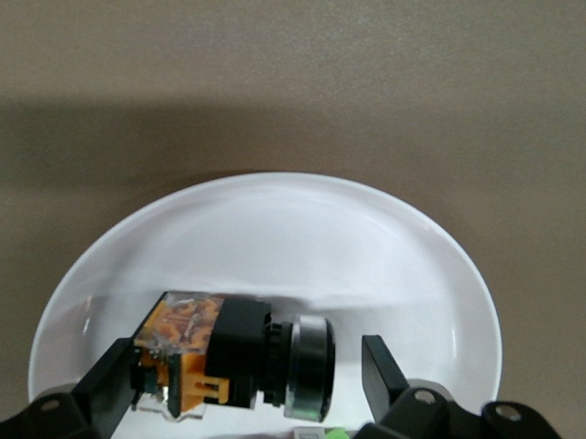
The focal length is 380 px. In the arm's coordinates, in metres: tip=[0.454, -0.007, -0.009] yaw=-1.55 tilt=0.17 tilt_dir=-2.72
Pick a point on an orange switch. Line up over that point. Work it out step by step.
Orange switch: at (233, 354)
Spot straight below the gripper: (249, 343)
Gap right in the picture ≈ -0.005 m
Gap up in the picture ≈ 0.024 m (as if seen from straight overhead; perspective puts the point's pixel below the landing spot)
Picture right, in the arm's axes = (cos(yaw), sin(yaw)) = (cos(-1.55), sin(-1.55)) = (0.021, -1.000)
Picture up, in the arm's axes = (-sin(yaw), cos(yaw)) = (1.000, 0.021)
Move = gap right × picture right + gap up × picture up = -0.005 × (0.021, -1.000) + 0.024 × (1.000, 0.021) = (0.024, 0.006) m
Target = tip + move = (0.454, -0.007) + (0.024, 0.006) = (0.478, -0.001) m
Length of the move = √(0.024² + 0.006²) = 0.025 m
Lined up before the move (within 0.02 m)? 0.025 ≥ 0.02, so no
